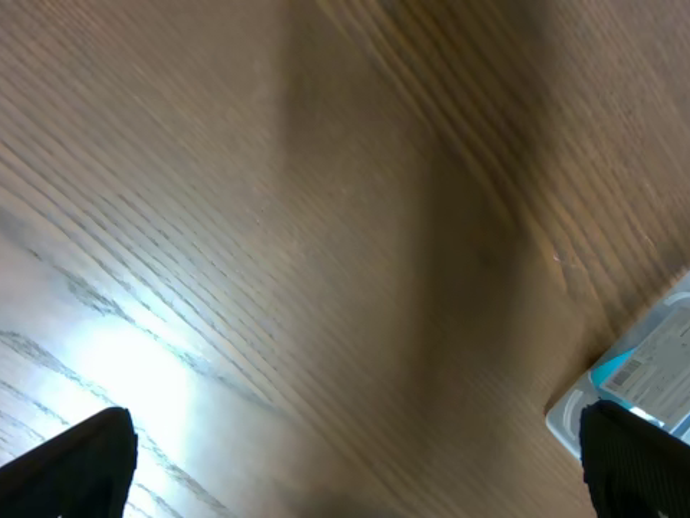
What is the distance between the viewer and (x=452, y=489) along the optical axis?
1.044ft

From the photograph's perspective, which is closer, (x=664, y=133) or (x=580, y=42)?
(x=580, y=42)

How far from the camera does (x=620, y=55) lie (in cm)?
28.6

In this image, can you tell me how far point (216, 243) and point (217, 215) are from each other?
0.016 meters

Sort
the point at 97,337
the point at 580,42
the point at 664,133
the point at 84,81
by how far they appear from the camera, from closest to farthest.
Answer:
the point at 84,81 < the point at 97,337 < the point at 580,42 < the point at 664,133

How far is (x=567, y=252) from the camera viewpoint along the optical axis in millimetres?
303

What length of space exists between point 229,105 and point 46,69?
0.085 m

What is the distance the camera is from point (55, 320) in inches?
9.90

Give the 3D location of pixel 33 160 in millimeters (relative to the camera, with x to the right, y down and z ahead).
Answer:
(-152, -48, 237)

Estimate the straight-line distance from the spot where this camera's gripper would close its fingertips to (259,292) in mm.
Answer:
183

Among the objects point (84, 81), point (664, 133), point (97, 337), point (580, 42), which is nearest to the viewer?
point (84, 81)

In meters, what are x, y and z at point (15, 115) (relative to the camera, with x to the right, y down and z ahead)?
(-0.158, -0.069, 0.232)

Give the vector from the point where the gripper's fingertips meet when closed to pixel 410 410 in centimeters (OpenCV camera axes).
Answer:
(3.8, 6.5, 20.6)

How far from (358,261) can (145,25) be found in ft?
0.536

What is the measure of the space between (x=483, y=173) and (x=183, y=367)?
210mm

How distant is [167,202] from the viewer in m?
0.251

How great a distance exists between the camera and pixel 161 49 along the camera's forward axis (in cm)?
23.9

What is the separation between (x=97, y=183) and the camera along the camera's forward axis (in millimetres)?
244

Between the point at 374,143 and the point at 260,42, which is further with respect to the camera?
the point at 374,143

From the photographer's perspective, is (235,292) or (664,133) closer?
(235,292)

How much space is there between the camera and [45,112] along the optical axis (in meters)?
0.234

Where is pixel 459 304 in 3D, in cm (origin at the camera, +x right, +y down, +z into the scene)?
(7.3, 2.9, 29.5)

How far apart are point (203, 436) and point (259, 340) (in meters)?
0.066

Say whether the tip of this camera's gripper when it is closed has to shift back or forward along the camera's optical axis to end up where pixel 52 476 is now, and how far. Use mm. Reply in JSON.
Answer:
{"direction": "back", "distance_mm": 22}

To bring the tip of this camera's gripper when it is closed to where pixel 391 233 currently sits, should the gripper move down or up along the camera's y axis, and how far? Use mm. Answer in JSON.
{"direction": "up", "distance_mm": 49}

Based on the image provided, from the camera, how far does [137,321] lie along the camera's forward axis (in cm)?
25.9

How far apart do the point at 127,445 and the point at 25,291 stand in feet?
0.634
